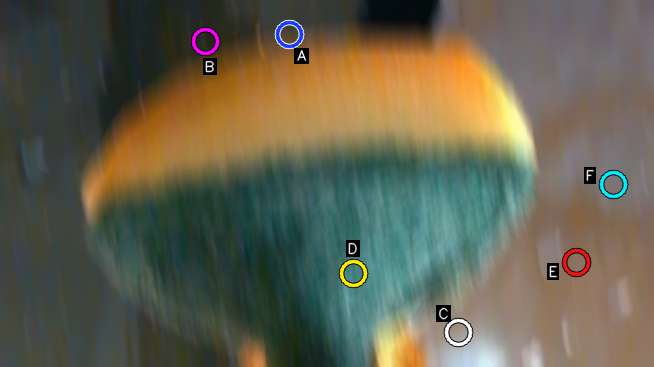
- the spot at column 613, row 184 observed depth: 24.1 centimeters
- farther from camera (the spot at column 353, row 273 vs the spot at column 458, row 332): the spot at column 458, row 332
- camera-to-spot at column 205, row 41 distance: 18.6 centimeters
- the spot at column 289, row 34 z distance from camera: 19.1 centimeters
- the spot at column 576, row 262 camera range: 24.9 centimeters
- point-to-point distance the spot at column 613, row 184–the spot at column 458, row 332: 9.0 centimeters
